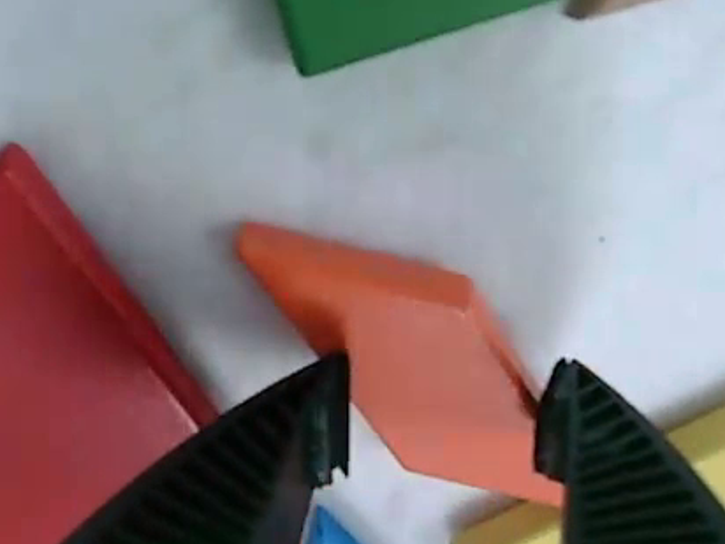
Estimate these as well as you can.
Looking at this photo, what's the depth of the surface at (458, 516)? I need it in metres. Tell me briefly.
=> About 0.149 m.
How much distance lies between the surface at (104, 74) and the surface at (458, 516), point to point? I need it in metres. Tell me briefly.
=> ~0.099 m
Give me the range from the camera to the surface at (32, 513). I need it in metres. Tell me briefly.
=> Roughly 0.131 m from the viewpoint.
What is the distance between the camera and the surface at (544, 305)? I need it in metres. Tell me briefly.
=> 0.127 m.
Report the depth value at the surface at (606, 136). I need it in metres. Tell me briefly.
=> Roughly 0.114 m from the viewpoint.
The surface at (104, 74) is how far from the camera? I need it in metres. Tell me briefly.
=> Its depth is about 0.101 m.
Estimate how far from the lens the surface at (46, 467) is. I need it in metres. Tell me briefly.
=> Roughly 0.127 m.
